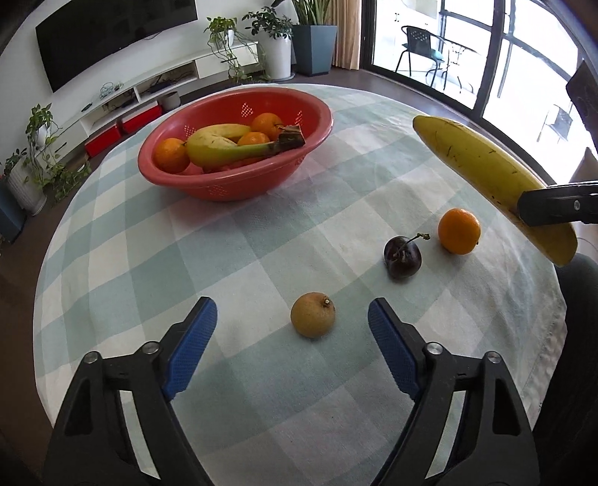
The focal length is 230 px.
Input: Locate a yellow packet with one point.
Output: I'd need a view that shows the yellow packet, and this one doesn't.
Input: Find the small round tan-brown fruit. Give the pixel, then the depth in cm.
Output: x=313, y=314, 13.0 centimeters
Input: The spot at pixel x=273, y=144 closer than 39 centimeters to the lens? (Y/N)
Output: Y
Input: Guess how far the spot at pixel x=351, y=347 is from the lens. Give it in cm.
Output: 13.6 centimeters
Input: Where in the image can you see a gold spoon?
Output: This image doesn't seem to have a gold spoon in it.
